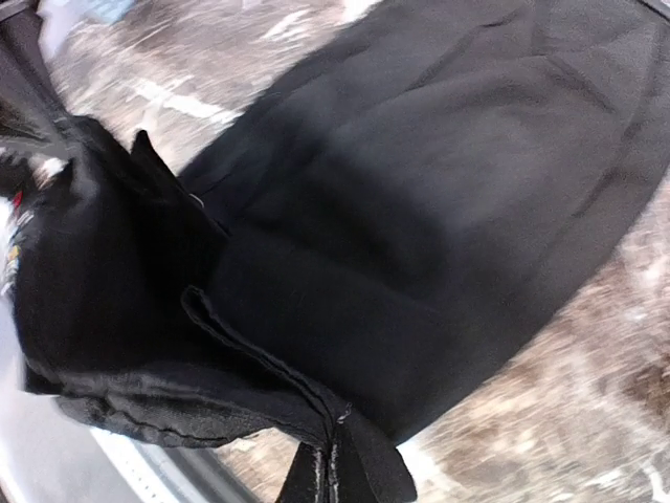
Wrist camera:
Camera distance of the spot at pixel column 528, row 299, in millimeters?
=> 201 mm.
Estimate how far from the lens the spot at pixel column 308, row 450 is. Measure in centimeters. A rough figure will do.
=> 8 cm.
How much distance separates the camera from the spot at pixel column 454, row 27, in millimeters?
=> 232 mm.
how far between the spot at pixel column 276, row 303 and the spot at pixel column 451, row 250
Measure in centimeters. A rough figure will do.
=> 12 cm.
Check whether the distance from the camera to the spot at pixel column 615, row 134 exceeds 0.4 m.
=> No.
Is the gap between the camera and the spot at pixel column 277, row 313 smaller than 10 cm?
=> No.
